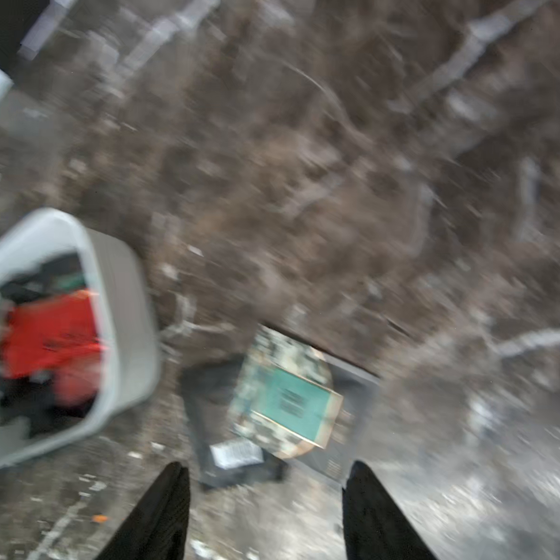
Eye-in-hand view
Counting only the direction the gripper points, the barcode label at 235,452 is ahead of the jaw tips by 10.7 cm.
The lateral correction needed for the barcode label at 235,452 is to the left.
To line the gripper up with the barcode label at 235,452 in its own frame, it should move 2.1 cm left and 12.7 cm down.
